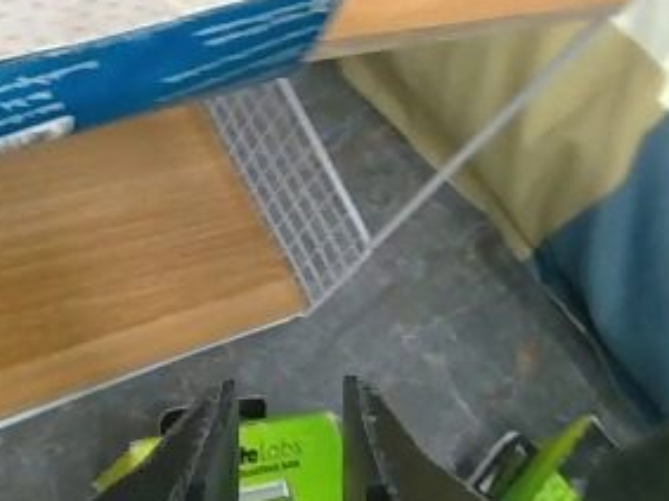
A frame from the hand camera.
1. How far away does the spot at (499, 301) sit from the point where this was shot, in inches? Answer in a sentence.
The spot at (499, 301) sits 22.8 inches from the camera.
2. From the camera's point of view, is the spot at (471, 388) more than 10 inches away?
Yes
3. How far away does the spot at (660, 388) sit from the point where this was shot, in inches? Answer in a sentence.
The spot at (660, 388) has a depth from the camera of 21.8 inches.
